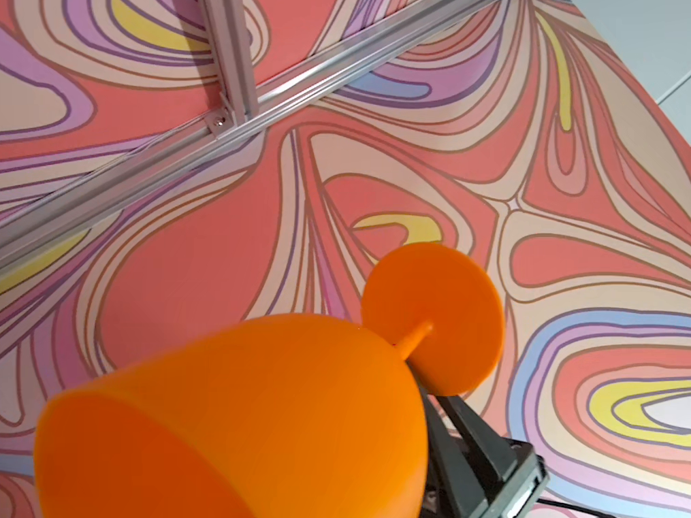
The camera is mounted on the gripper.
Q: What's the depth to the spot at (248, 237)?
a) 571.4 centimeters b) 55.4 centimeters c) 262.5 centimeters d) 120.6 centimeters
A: b) 55.4 centimeters
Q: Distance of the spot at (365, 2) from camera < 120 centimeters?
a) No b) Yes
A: b) Yes
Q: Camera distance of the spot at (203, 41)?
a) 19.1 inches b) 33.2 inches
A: a) 19.1 inches
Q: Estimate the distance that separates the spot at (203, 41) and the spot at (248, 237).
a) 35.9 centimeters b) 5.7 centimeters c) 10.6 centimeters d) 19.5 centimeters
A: d) 19.5 centimeters
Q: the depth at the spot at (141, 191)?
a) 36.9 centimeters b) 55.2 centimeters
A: b) 55.2 centimeters
